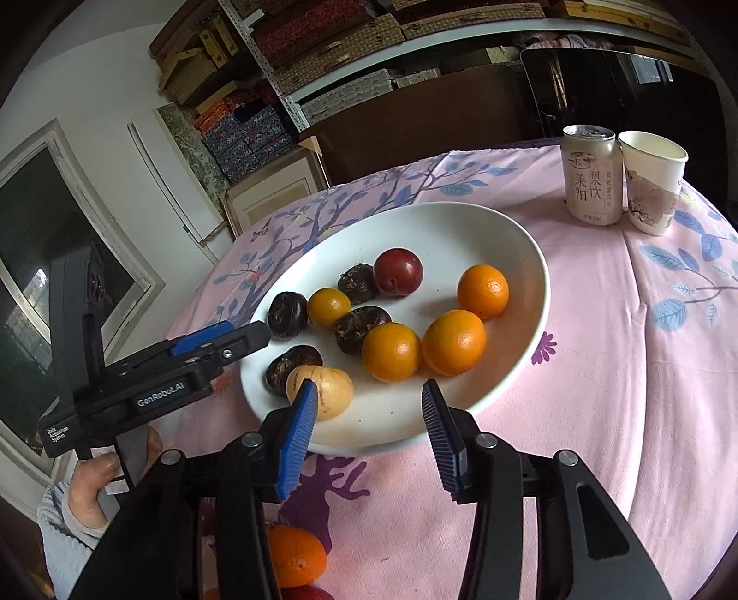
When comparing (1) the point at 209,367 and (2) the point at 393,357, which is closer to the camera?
(1) the point at 209,367

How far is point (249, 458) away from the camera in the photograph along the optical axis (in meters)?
0.066

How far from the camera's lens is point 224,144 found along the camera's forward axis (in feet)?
3.868

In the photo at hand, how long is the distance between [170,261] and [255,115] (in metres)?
0.825

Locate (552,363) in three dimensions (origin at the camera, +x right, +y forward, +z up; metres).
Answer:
(0.113, 0.150, -0.030)

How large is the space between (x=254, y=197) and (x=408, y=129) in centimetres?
79.4

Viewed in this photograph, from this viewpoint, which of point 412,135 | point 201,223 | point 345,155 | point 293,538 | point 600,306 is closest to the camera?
point 293,538

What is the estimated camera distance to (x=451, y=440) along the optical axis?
7.5 centimetres

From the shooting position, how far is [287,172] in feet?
3.601

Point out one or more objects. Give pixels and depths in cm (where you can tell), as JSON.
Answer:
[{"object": "pink tablecloth", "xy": [600, 369], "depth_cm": 12.8}, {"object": "orange", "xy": [295, 556]}, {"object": "yellow-brown pear", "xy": [323, 390]}]

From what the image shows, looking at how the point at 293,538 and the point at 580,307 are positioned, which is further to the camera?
the point at 580,307

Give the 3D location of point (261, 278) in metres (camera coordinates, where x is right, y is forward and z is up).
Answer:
(-0.166, 0.408, 0.055)

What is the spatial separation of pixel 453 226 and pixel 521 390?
0.171 meters

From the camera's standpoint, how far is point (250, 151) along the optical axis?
1195mm

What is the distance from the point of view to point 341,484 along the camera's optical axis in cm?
15.5

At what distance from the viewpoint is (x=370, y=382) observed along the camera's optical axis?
19.3cm

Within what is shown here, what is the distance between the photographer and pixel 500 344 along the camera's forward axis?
0.532ft

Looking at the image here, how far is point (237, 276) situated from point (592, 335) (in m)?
0.498
